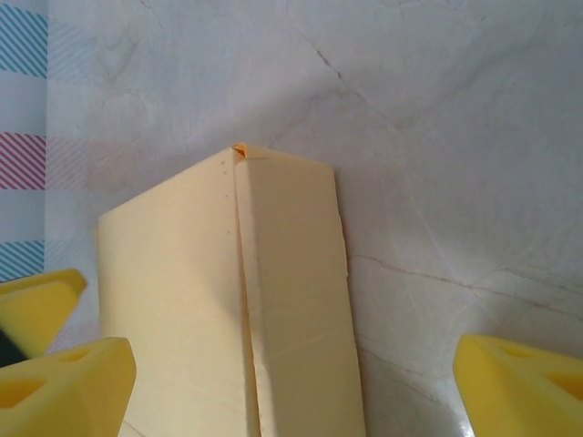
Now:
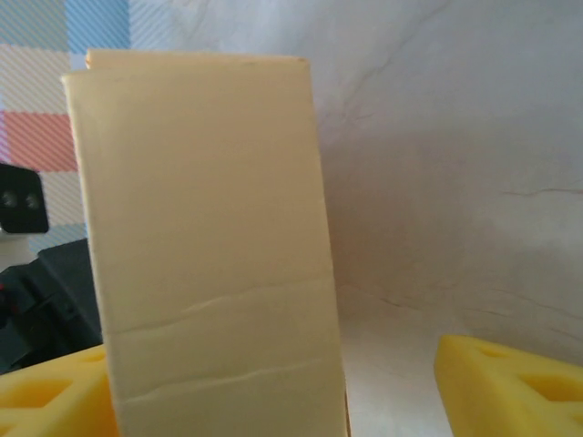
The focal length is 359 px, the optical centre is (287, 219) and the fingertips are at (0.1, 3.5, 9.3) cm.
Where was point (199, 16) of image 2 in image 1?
[121, 64]
